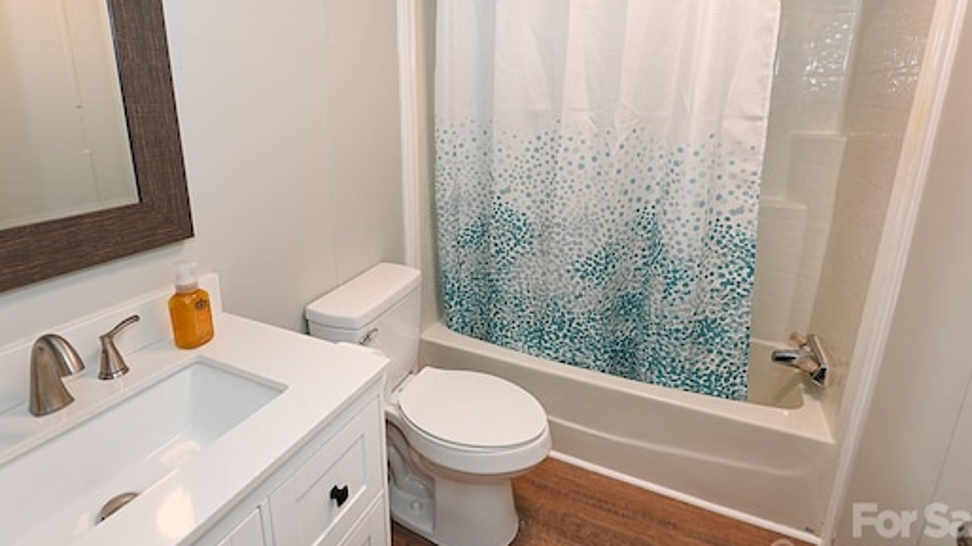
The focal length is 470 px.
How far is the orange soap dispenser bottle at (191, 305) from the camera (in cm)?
99.4
